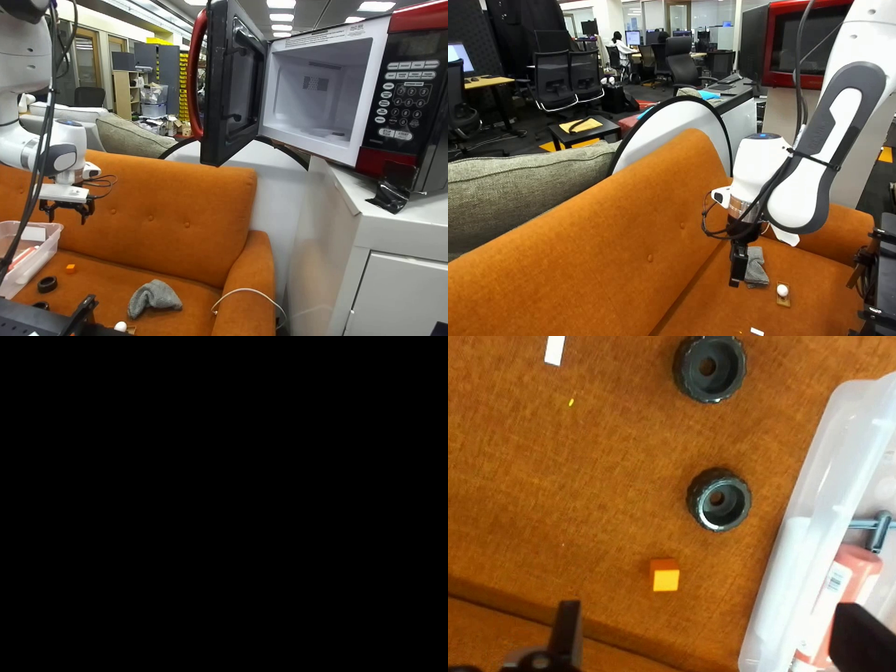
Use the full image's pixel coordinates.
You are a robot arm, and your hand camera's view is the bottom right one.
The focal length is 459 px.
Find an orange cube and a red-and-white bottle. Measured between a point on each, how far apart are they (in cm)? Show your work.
Orange cube: at (665, 579), depth ~ 48.0 cm
Red-and-white bottle: at (855, 566), depth ~ 47.0 cm
Offset in the image plane ~ 19.3 cm
Depth offset = 48.0 - 47.0 = 1.0 cm
Total distance = sqrt(offset in the image plane**2 + depth offset**2) = sqrt(19.3**2 + 1.0**2) = 19.3 cm
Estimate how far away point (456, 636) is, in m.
0.417
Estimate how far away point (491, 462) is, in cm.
43.0
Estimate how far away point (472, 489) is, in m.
0.438
